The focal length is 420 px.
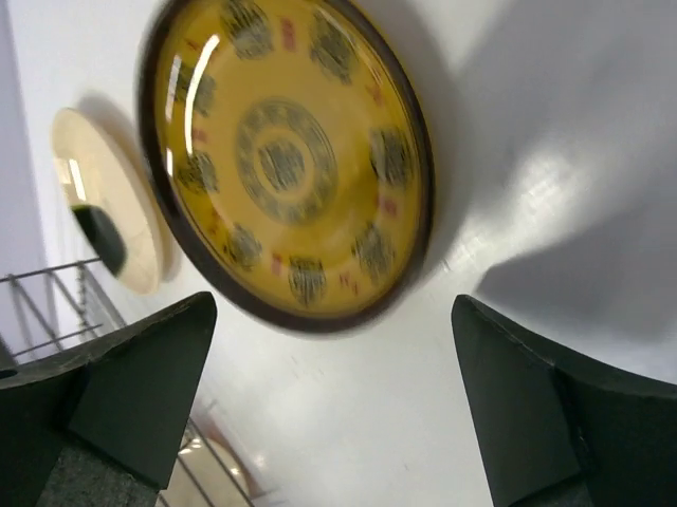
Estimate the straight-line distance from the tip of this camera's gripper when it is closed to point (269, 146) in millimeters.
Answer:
76

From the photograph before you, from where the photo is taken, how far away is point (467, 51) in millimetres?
119

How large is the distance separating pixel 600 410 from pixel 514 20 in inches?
3.83

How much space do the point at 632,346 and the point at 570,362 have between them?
55 millimetres

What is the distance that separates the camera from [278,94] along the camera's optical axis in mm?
163

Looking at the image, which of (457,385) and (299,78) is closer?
(299,78)

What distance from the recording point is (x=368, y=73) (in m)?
0.136

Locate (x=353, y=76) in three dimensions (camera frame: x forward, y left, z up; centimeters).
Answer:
(14.0, -0.2, 5.9)

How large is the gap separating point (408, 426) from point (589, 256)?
130 millimetres

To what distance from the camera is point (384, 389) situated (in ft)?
0.684

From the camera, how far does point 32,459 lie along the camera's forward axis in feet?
0.216

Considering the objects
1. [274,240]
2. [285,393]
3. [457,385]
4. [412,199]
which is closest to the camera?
[412,199]

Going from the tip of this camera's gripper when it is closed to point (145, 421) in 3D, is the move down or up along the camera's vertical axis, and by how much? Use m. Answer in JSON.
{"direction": "down", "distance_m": 0.023}

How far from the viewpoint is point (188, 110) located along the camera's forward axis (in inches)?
7.68

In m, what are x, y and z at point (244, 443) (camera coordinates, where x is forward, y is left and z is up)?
(0.375, 0.094, -0.175)

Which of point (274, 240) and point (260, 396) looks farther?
point (260, 396)

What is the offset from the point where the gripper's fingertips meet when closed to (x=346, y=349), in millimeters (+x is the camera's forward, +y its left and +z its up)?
(68, -5, -32)

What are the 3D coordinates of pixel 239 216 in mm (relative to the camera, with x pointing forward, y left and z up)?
(207, 54, 17)

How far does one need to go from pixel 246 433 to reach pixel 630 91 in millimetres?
364

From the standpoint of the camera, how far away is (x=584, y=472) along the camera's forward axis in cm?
6.7

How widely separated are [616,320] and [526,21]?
88mm

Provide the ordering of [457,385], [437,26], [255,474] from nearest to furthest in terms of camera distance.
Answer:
[437,26]
[457,385]
[255,474]

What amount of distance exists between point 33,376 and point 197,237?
0.501 feet

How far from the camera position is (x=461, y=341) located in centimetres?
13.8

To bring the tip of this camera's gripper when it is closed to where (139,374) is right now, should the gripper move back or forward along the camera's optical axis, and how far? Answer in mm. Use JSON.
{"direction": "back", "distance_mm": 52}

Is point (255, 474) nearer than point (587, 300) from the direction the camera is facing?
No

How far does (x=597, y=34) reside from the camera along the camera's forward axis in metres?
0.099
